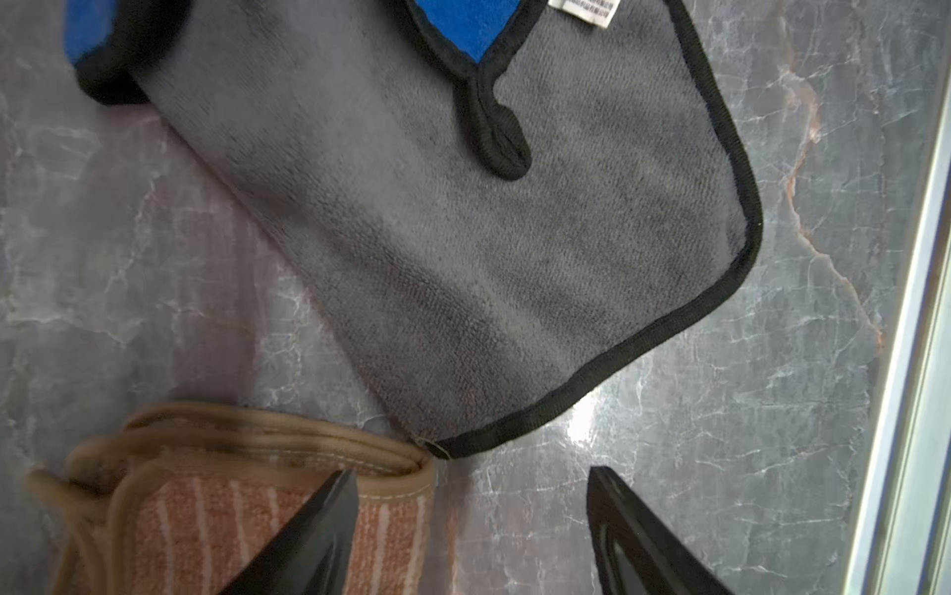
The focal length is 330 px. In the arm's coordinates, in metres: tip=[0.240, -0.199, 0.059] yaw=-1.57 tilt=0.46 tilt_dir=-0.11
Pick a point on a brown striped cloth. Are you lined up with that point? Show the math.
Brown striped cloth: pixel (180, 494)
Spot straight below the gripper: (466, 417)
Gap right in the image ≈ -0.102 m
Gap up in the image ≈ -0.015 m
Image right, in the arm's axes = (cos(yaw), sin(yaw)) = (cos(-1.57), sin(-1.57)) = (0.001, -1.000)
Image up, in the arm's axes = (-sin(yaw), cos(yaw)) = (1.000, 0.001)
Move = gap right × image right + gap up × image up = -0.102 × (0.001, -1.000) + (-0.015) × (1.000, 0.001) = (-0.015, 0.102) m
Goal = tip + move = (0.240, -0.199) + (-0.015, 0.102) = (0.225, -0.097) m
Distance to move = √((-0.015)² + 0.102²) = 0.103 m
Lined up (within 0.02 m)? 0.103 ≥ 0.02, so no
